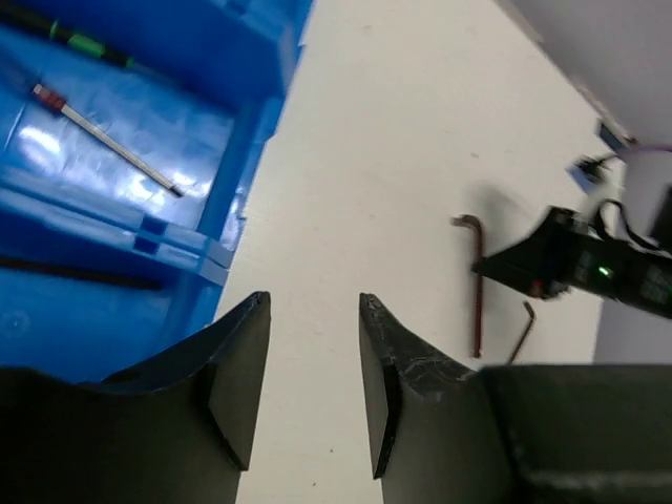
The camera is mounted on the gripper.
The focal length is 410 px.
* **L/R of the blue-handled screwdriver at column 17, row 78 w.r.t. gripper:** Left.
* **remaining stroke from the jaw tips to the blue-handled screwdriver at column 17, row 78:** 19 centimeters.
